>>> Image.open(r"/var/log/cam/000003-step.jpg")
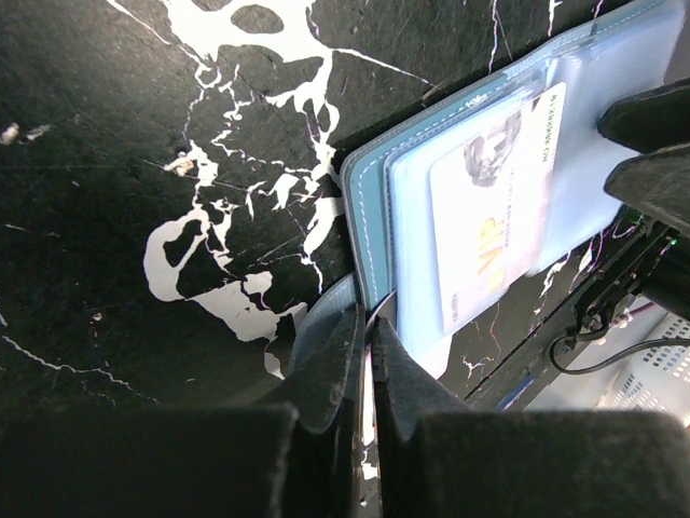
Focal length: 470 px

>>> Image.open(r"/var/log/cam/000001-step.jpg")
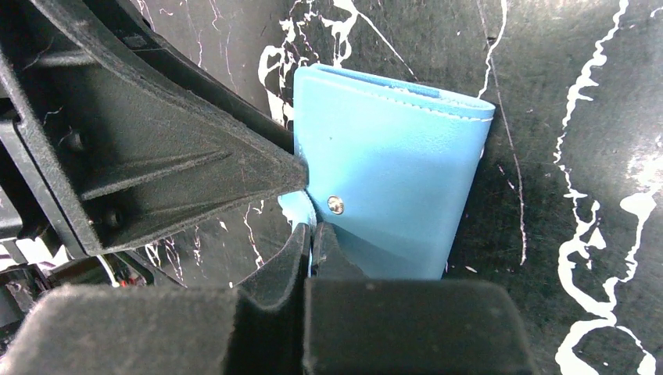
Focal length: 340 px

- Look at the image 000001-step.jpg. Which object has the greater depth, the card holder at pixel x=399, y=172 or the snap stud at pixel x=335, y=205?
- the snap stud
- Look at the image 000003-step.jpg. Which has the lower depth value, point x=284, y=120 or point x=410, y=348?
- point x=284, y=120
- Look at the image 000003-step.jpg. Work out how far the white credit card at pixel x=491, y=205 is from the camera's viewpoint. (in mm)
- 147 mm
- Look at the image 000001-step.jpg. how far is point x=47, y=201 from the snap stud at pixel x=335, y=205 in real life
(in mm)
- 95 mm
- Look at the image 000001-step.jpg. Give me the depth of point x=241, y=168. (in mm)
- 130 mm
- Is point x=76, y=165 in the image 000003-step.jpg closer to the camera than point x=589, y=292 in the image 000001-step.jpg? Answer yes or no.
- yes
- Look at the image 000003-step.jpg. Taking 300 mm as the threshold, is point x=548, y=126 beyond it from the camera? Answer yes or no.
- no
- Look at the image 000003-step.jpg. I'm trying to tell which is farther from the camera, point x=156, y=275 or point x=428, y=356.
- point x=428, y=356
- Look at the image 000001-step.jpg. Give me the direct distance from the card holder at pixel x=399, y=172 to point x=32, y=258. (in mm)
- 119 mm
